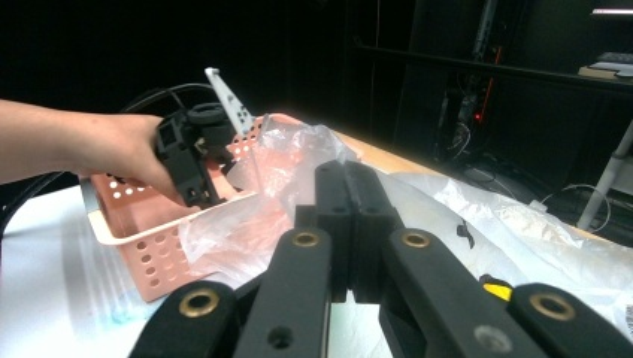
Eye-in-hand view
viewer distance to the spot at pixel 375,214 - 0.08 meters.
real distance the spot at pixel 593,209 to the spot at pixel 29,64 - 2.04 meters.
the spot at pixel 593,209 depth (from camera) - 1.36 meters.
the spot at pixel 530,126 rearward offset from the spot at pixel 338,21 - 0.27 meters.
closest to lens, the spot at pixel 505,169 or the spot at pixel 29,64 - The spot at pixel 29,64.
